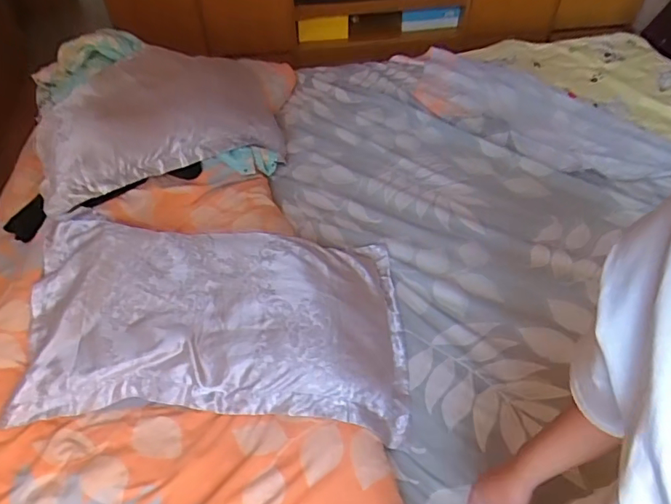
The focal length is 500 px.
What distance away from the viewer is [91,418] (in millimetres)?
846

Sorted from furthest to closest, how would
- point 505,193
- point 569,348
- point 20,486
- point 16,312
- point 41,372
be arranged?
point 505,193 → point 569,348 → point 16,312 → point 41,372 → point 20,486

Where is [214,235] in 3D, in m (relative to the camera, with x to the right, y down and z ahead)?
(-0.275, -0.036, 1.127)

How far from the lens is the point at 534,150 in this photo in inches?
58.12

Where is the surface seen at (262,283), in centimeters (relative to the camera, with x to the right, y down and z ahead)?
(-15.0, 6.5, 100.2)

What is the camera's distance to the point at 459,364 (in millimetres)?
997

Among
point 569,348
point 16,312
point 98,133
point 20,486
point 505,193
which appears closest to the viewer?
point 20,486

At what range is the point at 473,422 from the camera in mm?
901

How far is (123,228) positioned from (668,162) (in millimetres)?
1378

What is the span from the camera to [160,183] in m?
1.18

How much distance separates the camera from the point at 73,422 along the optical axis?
32.93 inches

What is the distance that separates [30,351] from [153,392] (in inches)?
9.81

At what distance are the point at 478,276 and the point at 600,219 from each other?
0.36 metres

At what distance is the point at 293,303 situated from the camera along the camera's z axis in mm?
966

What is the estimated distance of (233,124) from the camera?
1320 millimetres

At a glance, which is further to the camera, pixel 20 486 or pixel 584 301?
pixel 584 301

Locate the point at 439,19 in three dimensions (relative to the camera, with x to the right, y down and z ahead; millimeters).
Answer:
(438, -989, 2255)

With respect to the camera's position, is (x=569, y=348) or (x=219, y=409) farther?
(x=569, y=348)

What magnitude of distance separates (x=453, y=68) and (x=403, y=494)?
1438 millimetres

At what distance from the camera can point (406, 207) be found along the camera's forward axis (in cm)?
133.0

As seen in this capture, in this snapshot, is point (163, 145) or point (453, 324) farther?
point (163, 145)

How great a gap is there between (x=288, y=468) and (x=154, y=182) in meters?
0.73

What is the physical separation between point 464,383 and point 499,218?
0.48 metres
